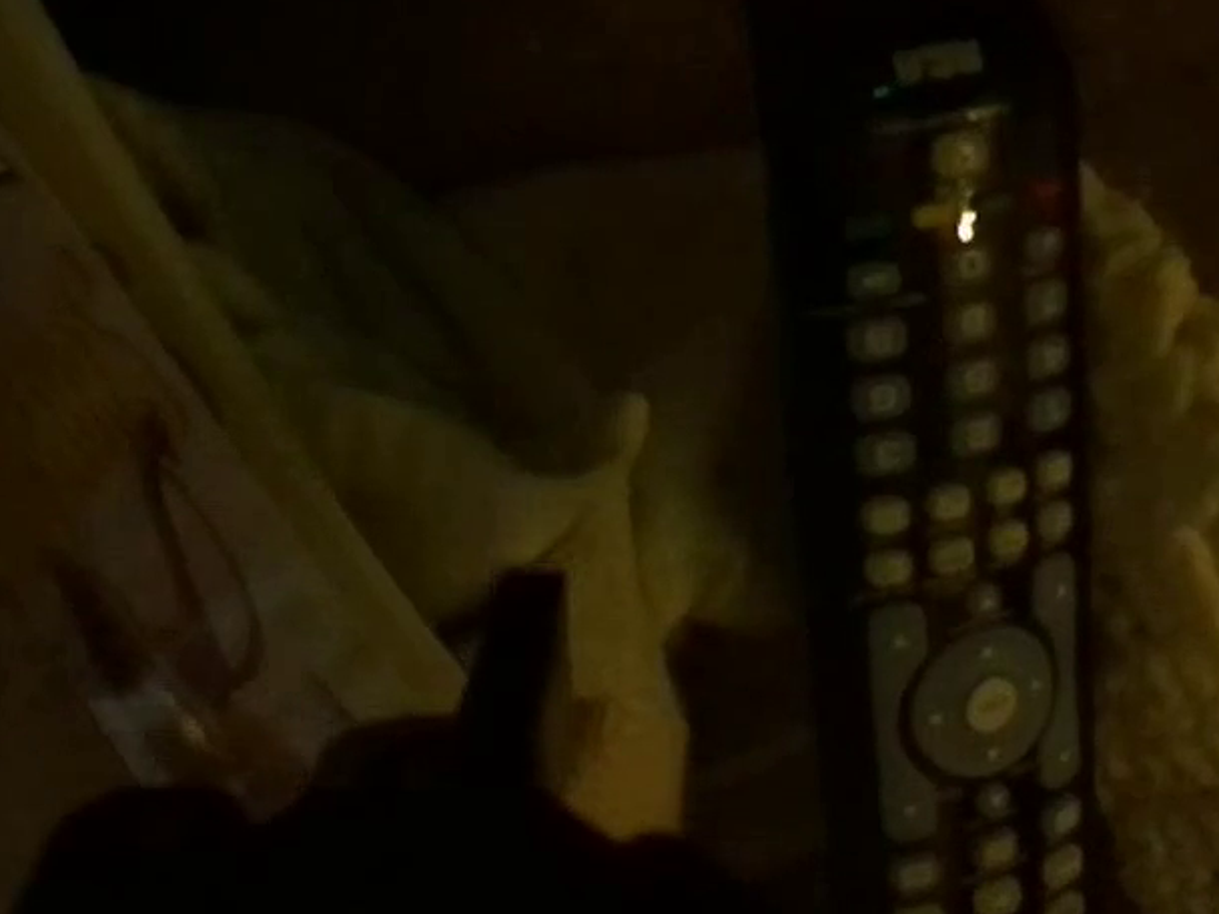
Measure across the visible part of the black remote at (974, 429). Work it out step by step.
Real size ≈ 4.7 cm
Edge pixels: (784, 446), (1092, 420)
Size in pixels = √((1092 − 784)² + (446 − 420)²) = 309 px
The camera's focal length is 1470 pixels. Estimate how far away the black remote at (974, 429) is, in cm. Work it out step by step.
Depth = focal length × real size / size in pixels = 1470 × 4.7 / 309 = 22.4 cm
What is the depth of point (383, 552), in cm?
20.8
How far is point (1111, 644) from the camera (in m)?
0.24
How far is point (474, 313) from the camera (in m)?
0.25
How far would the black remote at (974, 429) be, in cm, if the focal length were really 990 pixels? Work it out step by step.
Depth = focal length × real size / size in pixels = 990 × 4.7 / 309 = 15.1 cm
